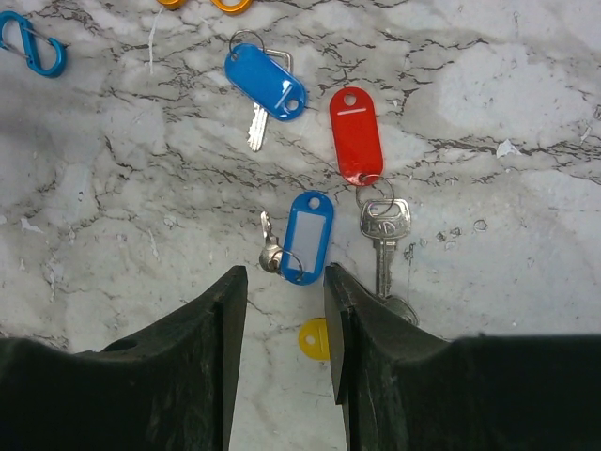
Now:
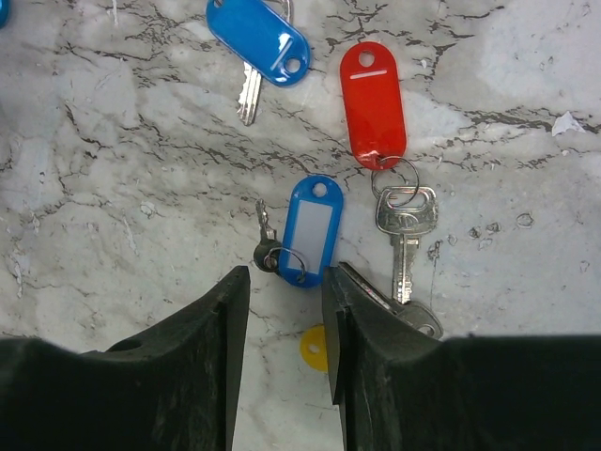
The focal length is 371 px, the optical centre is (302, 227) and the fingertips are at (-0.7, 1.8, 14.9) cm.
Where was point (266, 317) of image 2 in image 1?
[269, 313]
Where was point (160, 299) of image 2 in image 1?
[177, 299]
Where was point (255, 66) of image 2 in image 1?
[263, 105]
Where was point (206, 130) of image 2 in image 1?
[221, 155]
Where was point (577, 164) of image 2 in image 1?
[518, 180]
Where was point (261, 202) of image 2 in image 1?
[265, 214]
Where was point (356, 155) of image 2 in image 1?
[343, 174]
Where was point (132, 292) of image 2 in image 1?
[153, 294]
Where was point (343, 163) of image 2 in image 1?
[333, 181]
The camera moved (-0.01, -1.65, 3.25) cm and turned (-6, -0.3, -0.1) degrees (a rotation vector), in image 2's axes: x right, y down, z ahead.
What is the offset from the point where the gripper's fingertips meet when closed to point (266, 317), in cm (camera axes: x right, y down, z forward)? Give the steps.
Match in image 1: (269, 313)
Lens distortion: small
Corrected for the turn = (269, 313) rotated by (6, 0.3, 0.1) degrees = (271, 273)
Parallax in y = 273 - 317 = -44 px
Pixels from centre = 273 - 227 = 46 px
Depth = (focal length * move down - pixels from centre * move ahead) / parallax = (371 * (-1.65) - 46 * 3.25) / (-44) = (-612.15 - 149.5) / (-44) = -761.65 / (-44) = 17.3 cm
Right of the camera = (x - centre x) * depth / focal length = (266 - 302) * 17.3 / 371 = -1.7 cm
Down from the camera = (y - centre y) * depth / focal length = (317 - 227) * 17.3 / 371 = 4.2 cm
Offset = (right, down, depth) - fingertips = (-1.7, 4.2, 17.3) - (-0.7, 1.8, 14.9) = (-1.0, 2.4, 2.4) cm
Between the fingers? no
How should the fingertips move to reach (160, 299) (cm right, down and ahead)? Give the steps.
Match in image 1: (177, 299)
Lens distortion: small
Corrected for the turn = (177, 299) rotated by (6, 0.3, 0.1) degrees = (181, 259)
Parallax in y = 259 - 299 = -40 px
Pixels from centre = 259 - 227 = 32 px
Depth = (focal length * move down - pixels from centre * move ahead) / parallax = (371 * (-1.65) - 32 * 3.25) / (-40) = (-612.15 - 104) / (-40) = -716.15 / (-40) = 17.9 cm
Right of the camera = (x - centre x) * depth / focal length = (160 - 302) * 17.9 / 371 = -6.9 cm
Down from the camera = (y - centre y) * depth / focal length = (299 - 227) * 17.9 / 371 = 3.5 cm
Offset = (right, down, depth) - fingertips = (-6.9, 3.5, 17.9) - (-0.7, 1.8, 14.9) = (-6.2, 1.7, 3.0) cm
Between the fingers? no
